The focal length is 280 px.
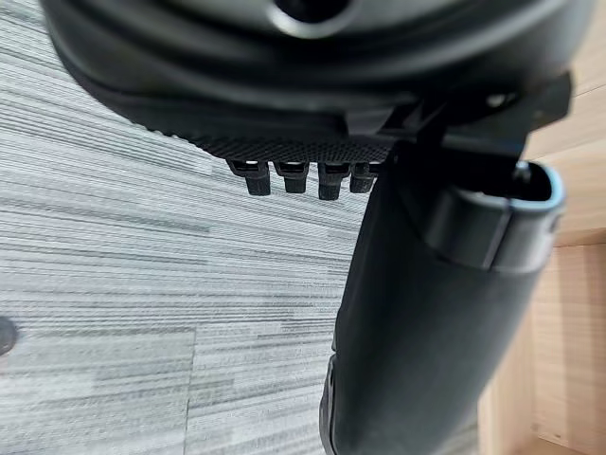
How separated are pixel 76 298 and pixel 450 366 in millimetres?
603

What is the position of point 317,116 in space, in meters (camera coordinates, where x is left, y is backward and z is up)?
(0.000, -0.050, 0.022)

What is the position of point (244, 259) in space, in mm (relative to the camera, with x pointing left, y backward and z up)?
(163, -650, -41)

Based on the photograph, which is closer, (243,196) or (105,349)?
(105,349)

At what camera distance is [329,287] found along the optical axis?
78.2 centimetres

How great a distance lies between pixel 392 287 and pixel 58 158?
637 mm

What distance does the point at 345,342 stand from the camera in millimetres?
62

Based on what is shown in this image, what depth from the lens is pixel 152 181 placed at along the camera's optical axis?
0.557 meters

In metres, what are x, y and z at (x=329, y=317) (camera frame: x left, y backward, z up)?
(-0.039, -0.775, -0.207)

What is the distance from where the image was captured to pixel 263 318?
663mm

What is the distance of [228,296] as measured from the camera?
0.620 meters

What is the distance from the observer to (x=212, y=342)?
591 millimetres

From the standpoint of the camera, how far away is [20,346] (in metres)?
0.426

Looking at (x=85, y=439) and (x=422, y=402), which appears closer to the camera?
(x=422, y=402)

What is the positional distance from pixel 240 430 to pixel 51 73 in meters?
0.767

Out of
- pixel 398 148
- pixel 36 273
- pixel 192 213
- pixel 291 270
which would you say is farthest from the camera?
pixel 291 270

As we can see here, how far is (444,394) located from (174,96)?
7.2 centimetres

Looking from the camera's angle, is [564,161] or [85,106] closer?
[85,106]

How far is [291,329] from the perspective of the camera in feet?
2.300

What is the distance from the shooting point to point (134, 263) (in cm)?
52.7

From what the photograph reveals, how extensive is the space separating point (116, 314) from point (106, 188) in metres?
0.227

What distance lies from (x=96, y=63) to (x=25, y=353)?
0.599 meters

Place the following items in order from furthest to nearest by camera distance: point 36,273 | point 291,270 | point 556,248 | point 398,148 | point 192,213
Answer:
point 556,248, point 291,270, point 192,213, point 36,273, point 398,148
